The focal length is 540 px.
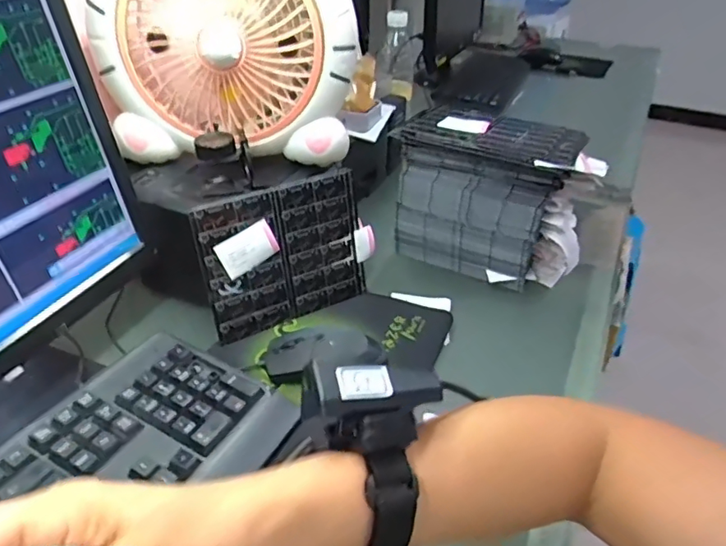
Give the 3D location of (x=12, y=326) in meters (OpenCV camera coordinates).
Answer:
(-0.274, 0.042, 0.426)

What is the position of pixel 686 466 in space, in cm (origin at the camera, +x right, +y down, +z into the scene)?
(17.2, 10.3, 28.9)

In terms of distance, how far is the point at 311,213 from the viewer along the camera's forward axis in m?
0.56

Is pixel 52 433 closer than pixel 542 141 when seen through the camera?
Yes

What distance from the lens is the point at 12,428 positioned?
45.7 centimetres

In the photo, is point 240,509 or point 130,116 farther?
point 130,116

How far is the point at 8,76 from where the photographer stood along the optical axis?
0.40 metres

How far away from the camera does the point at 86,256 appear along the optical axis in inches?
19.10

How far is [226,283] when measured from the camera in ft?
1.74

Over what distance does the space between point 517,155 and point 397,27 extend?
0.42 metres

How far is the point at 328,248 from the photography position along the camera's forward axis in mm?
585

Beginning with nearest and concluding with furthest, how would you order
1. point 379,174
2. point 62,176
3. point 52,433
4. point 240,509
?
point 240,509 < point 52,433 < point 62,176 < point 379,174

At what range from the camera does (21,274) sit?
429 millimetres

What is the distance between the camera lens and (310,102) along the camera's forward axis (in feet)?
1.86

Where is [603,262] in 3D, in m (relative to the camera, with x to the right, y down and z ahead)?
(0.310, -0.013, 0.702)

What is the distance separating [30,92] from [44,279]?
14.8 cm

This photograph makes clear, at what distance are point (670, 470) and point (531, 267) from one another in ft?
1.26

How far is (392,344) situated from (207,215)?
0.22 m

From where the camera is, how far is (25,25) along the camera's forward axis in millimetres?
410

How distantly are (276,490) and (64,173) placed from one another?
349mm

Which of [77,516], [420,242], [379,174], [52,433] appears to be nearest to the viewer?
[77,516]

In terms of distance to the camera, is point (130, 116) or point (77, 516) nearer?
point (77, 516)

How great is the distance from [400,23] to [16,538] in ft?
2.81
